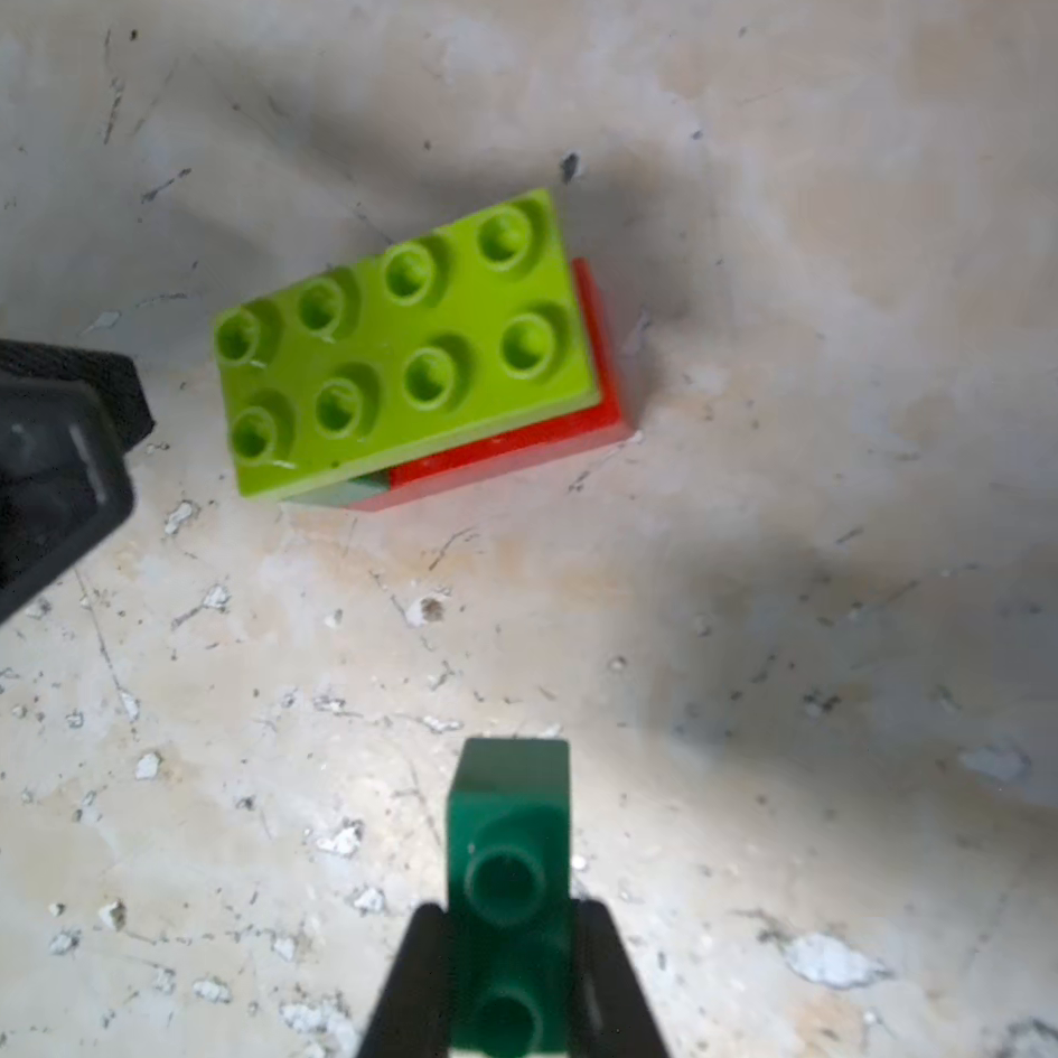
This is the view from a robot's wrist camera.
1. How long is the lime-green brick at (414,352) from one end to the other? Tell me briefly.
It comes to about 6.0 cm.
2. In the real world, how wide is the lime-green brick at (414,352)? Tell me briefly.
Approximately 3.1 cm.
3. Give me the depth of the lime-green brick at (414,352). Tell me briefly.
It's roughly 11.4 cm from the lens.
